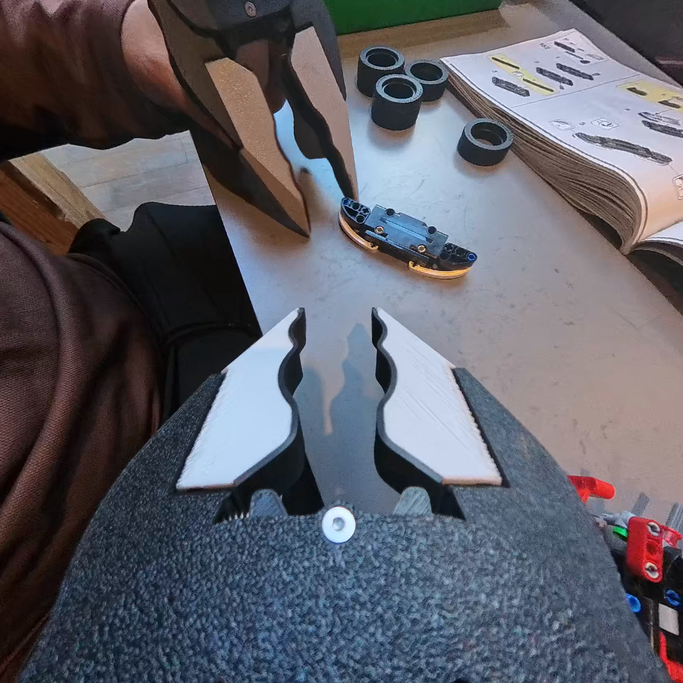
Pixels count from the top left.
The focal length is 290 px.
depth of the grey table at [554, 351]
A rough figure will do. 18 cm
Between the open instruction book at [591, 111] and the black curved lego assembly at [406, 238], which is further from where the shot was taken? the open instruction book
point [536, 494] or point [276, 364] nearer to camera point [536, 494]
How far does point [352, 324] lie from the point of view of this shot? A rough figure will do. 19 cm
